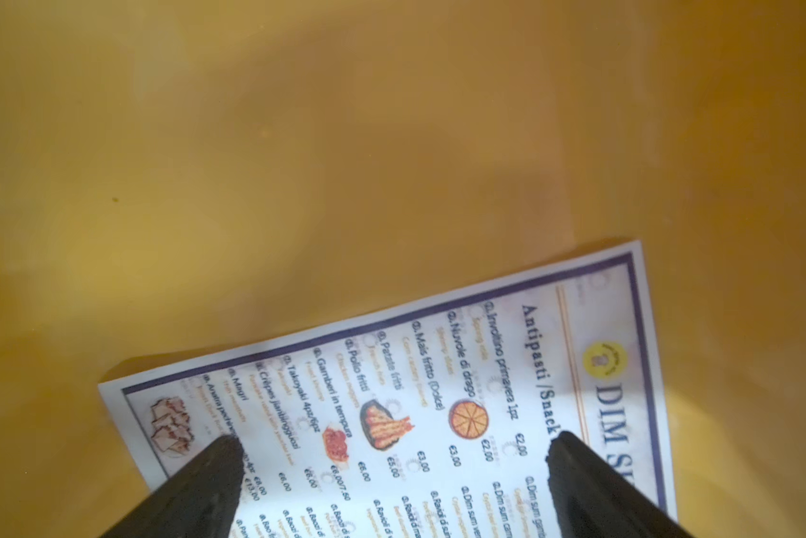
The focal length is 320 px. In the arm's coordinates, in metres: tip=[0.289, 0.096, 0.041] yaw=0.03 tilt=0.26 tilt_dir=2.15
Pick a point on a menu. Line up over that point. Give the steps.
Menu: at (397, 414)
Where the gripper would land: (407, 402)
Error right in the picture ≈ -0.003 m
Error up in the picture ≈ -0.006 m
Picture right, in the arm's axes = (cos(yaw), sin(yaw)) = (cos(0.03), sin(0.03)) = (1.000, 0.030)
Picture up, in the arm's axes = (-sin(yaw), cos(yaw)) = (-0.030, 1.000)
Move = error right × picture right + error up × picture up = -0.003 × (1.000, 0.030) + (-0.006) × (-0.030, 1.000) = (-0.003, -0.006) m
New position = tip + move = (0.289, 0.096) + (-0.003, -0.006) = (0.286, 0.090) m
Length of the move = √((-0.003)² + (-0.006)²) = 0.007 m
Lined up before moving (within 0.02 m)? 0.007 < 0.02, so yes
